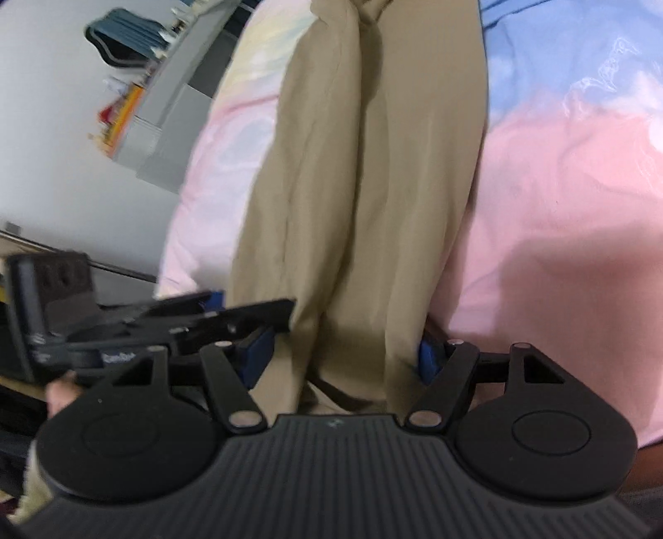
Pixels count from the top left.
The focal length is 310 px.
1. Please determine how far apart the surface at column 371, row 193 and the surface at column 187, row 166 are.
46.1 inches
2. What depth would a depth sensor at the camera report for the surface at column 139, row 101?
35.9 inches
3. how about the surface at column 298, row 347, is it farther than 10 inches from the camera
no
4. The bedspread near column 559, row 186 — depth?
4.9 inches
